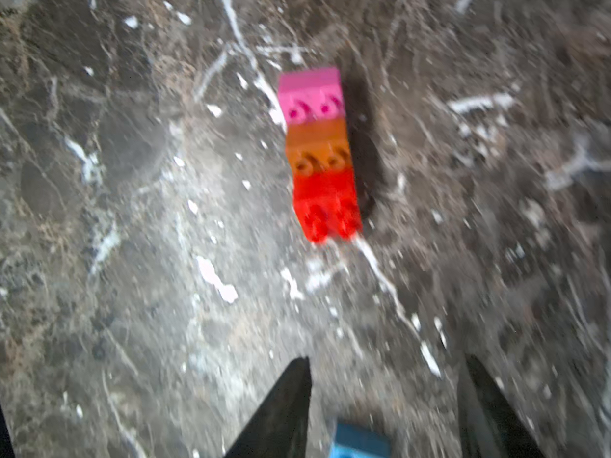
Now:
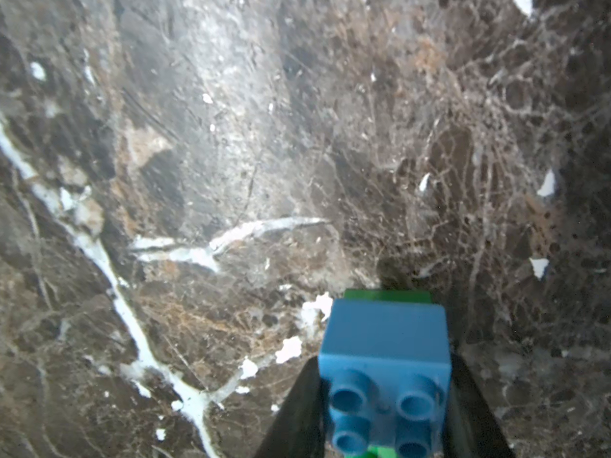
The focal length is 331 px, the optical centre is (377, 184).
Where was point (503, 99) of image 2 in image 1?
[438, 413]
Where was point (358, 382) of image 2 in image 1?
moved
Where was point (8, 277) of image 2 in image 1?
out of view
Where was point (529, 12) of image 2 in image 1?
[438, 371]
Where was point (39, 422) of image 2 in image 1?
out of view
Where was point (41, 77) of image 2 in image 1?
[198, 457]
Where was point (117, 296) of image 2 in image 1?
out of view
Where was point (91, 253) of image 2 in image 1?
out of view
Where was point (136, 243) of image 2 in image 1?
out of view
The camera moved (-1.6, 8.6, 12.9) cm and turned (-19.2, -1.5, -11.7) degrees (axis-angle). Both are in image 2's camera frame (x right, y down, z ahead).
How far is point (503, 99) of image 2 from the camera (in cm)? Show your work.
In image 1: (438, 413)
Lens distortion: small, but non-square pixels can throw off triangulation
Estimated depth ≈ 10.1 cm
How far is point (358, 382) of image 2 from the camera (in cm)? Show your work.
In image 1: it moved, so can't triangulate
Estimated depth ≈ 7.8 cm
